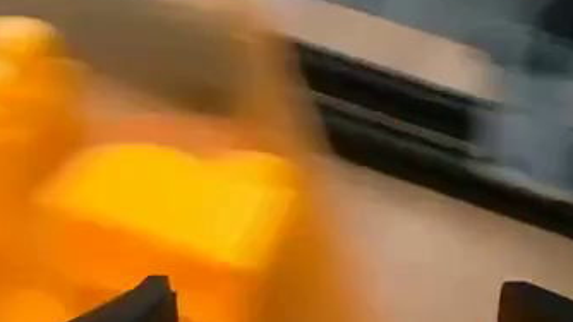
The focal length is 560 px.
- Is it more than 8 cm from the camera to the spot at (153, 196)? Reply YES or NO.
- YES.
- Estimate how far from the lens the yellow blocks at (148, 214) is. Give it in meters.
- 0.163 m.
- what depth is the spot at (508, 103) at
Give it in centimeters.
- 33.5 cm.
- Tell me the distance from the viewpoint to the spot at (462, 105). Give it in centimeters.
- 33.6 cm.
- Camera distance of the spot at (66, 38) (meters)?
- 0.275 m.
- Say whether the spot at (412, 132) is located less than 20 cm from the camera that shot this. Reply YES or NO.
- NO.
